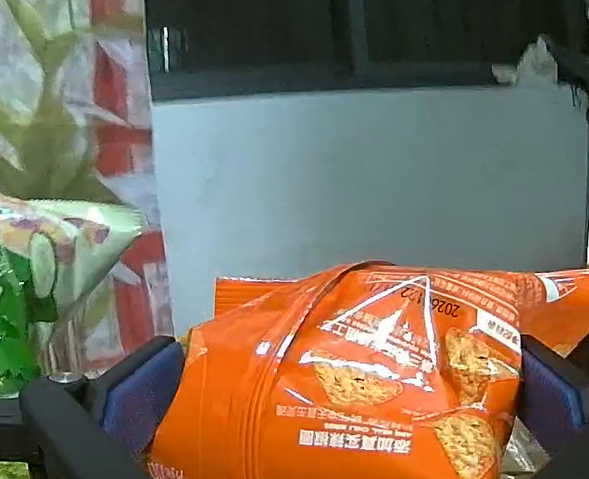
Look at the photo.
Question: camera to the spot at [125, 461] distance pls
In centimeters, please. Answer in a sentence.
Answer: The spot at [125, 461] is at a depth of 7.2 centimeters.

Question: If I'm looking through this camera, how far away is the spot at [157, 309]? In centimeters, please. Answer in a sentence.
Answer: The depth of the spot at [157, 309] is 89.6 centimeters.

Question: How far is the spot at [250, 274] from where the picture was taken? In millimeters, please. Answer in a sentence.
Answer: The spot at [250, 274] appears at a camera distance of 1255 millimeters.

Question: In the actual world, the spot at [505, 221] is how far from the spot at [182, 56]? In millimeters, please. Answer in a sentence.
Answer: distance from the spot at [505, 221] to the spot at [182, 56] is roughly 862 millimeters

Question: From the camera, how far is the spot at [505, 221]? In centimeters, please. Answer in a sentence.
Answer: Relative to the camera, the spot at [505, 221] sits at a depth of 146.1 centimeters.

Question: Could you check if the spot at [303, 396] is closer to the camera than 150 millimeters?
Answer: yes

